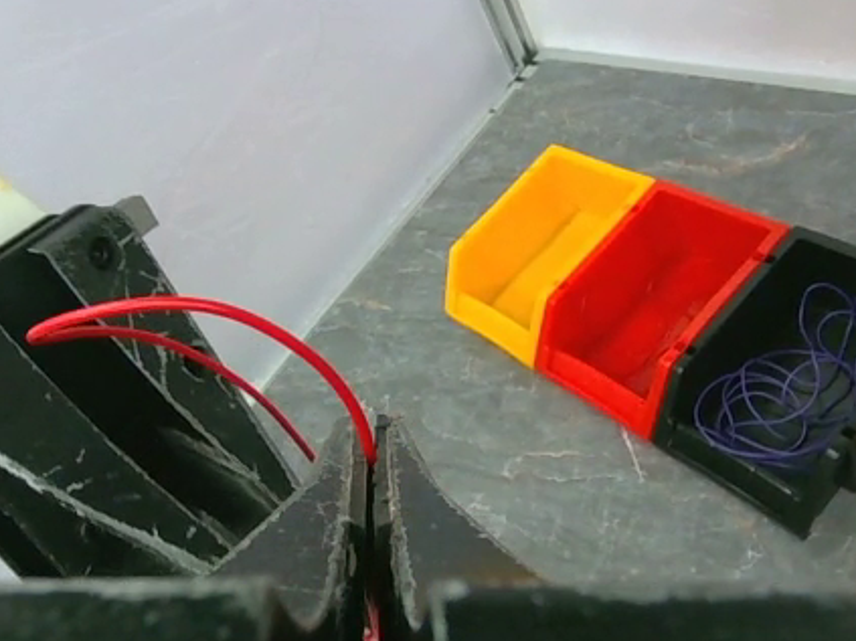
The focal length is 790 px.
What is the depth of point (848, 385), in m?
0.542
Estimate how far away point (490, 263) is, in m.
0.734
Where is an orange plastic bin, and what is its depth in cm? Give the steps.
Location: (557, 211)
Edge pixels: (476, 331), (590, 159)
Span in pixels = √((590 − 476)² + (331 − 159)²) = 206 px
True span ≈ 18.2 cm
Distance = focal length × true span / span in pixels = 790 × 18.2 / 206 = 69.8 cm
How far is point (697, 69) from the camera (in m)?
0.812
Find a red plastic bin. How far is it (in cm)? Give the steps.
Location: (624, 316)
Edge pixels: (581, 396), (713, 198)
Span in pixels = √((713 − 581)² + (396 − 198)²) = 238 px
True span ≈ 18.3 cm
Distance = focal length × true span / span in pixels = 790 × 18.3 / 238 = 60.7 cm
